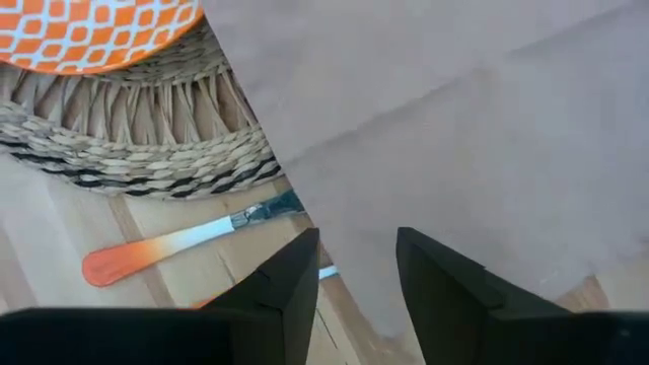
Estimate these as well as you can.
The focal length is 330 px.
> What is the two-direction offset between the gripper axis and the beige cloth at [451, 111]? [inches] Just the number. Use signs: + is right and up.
2.3, 1.2
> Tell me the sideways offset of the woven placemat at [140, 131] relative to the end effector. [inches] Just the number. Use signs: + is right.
-4.8
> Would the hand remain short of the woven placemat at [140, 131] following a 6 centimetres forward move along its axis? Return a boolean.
True
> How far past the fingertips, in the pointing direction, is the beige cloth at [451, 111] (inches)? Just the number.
3.4
